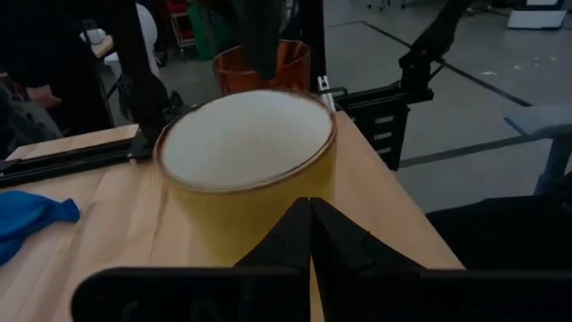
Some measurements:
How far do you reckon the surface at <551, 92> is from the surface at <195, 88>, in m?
3.253 m

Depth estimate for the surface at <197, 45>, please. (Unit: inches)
153.1 in

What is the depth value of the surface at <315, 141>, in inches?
5.8 in

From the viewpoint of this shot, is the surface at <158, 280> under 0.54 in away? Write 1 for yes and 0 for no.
0

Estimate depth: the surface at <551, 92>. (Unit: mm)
2159 mm

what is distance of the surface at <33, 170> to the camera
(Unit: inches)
25.3 in

